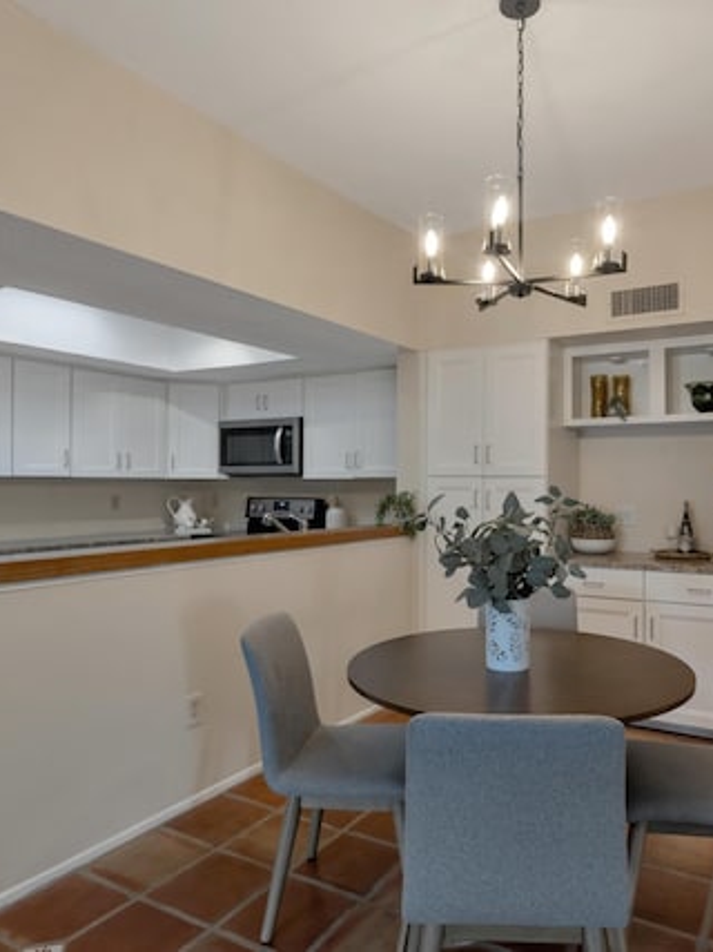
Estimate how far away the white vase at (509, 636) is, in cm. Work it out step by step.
Edges: (510, 601), (513, 673)
True span ≈ 20.8 cm
Apparent span = √((513 − 510)² + (673 − 601)²) = 72 px
Focal length ≈ 680 px
Distance = focal length × true span / apparent span = 680 × 20.8 / 72 = 196.4 cm
